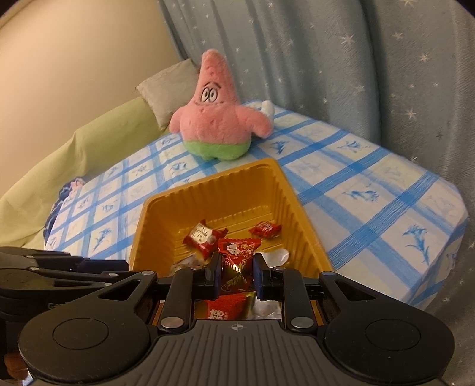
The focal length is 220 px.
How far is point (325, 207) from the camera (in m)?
0.316
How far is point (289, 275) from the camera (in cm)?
9.0
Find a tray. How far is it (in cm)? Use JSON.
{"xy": [240, 197], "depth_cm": 34.7}
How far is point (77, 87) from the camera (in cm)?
117.5
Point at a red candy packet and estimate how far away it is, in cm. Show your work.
Pixel: (264, 229)
Edge pixels: (254, 226), (277, 233)
Size in pixels = √((277 − 254)² + (233 − 226)²) = 24 px
Real size ≈ 3.3 cm
Distance from the camera = focal length × real size / size in pixels = 220 × 3.3 / 24 = 30.2 cm
